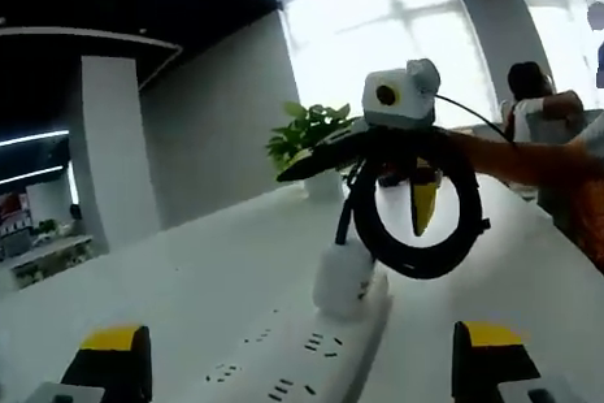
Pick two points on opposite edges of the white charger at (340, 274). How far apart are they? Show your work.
Real span ≈ 3.7 cm
Edge pixels: (319, 267), (368, 285)
Apparent span = √((368 - 319)² + (285 - 267)²) = 52 px
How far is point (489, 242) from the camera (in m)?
0.291
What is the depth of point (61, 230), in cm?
330.7
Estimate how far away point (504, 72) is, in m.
1.558
